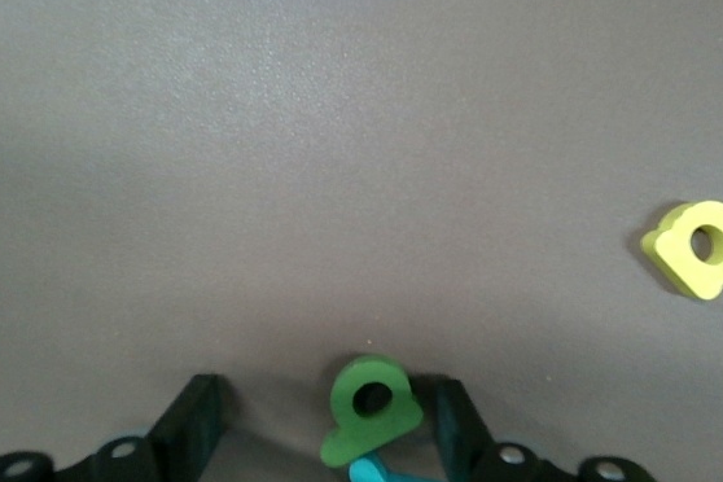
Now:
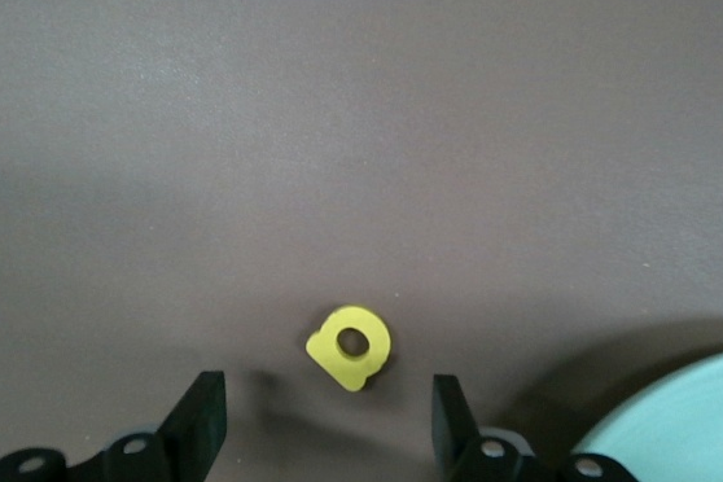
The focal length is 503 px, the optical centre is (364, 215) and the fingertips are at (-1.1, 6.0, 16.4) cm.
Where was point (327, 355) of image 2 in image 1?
[680, 258]
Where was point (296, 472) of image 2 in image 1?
[626, 400]
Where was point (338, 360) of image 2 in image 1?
[693, 264]
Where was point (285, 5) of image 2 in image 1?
out of view
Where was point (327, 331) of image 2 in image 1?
[679, 229]
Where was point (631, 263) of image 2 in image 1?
out of view
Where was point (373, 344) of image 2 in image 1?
out of view
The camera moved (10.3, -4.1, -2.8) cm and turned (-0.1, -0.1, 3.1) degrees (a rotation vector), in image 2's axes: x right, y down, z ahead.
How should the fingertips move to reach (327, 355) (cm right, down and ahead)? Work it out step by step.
In image 1: (680, 258)
Lens distortion: small
Corrected for the turn = (680, 258) rotated by (0.1, 0.1, -3.1) degrees = (683, 240)
Disparity in x = 683 - 327 = 356 px
Pixels from centre = 683 - 364 = 319 px
Depth = (focal length * move right - pixels from centre * move ahead) / disparity = (503 * 10.3 - 319 * (-2.8)) / 356 = (5180.9 - (-893.2)) / 356 = 6074.1 / 356 = 17.1 cm
Right of the camera = (x - centre x) * depth / focal length = (327 - 364) * 17.1 / 503 = -1.3 cm
Down from the camera = (y - centre y) * depth / focal length = (355 - 215) * 17.1 / 503 = 4.8 cm
From the fingertips = (right, down, depth) - fingertips = (-1.3, 4.8, 17.1) - (-1.1, 6.0, 16.4) = (-0.2, -1.2, 0.7) cm
Would the fingertips close on that exact spot? maybe
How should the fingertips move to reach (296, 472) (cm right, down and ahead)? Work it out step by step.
In image 1: (626, 400)
Lens distortion: small
Corrected for the turn = (626, 400) rotated by (0.1, 0.1, -3.1) degrees = (637, 385)
Disparity in x = 637 - 296 = 341 px
Pixels from centre = 637 - 364 = 273 px
Depth = (focal length * move right - pixels from centre * move ahead) / disparity = (503 * 10.3 - 273 * (-2.8)) / 341 = (5180.9 - (-764.4)) / 341 = 5945.3 / 341 = 17.4 cm
Right of the camera = (x - centre x) * depth / focal length = (296 - 364) * 17.4 / 503 = -2.4 cm
Down from the camera = (y - centre y) * depth / focal length = (472 - 215) * 17.4 / 503 = 8.9 cm
From the fingertips = (right, down, depth) - fingertips = (-2.4, 8.9, 17.4) - (-1.1, 6.0, 16.4) = (-1.3, 2.9, 1.0) cm
Would the fingertips close on that exact spot? no
